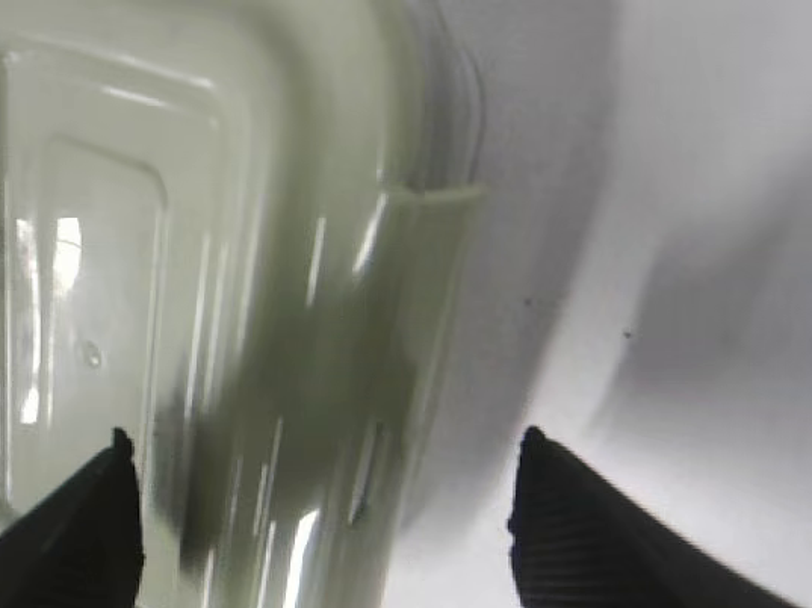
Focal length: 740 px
The horizontal offset in the image from the tool tip to the lunch box seen at x=209, y=348 is 1.8 cm left.
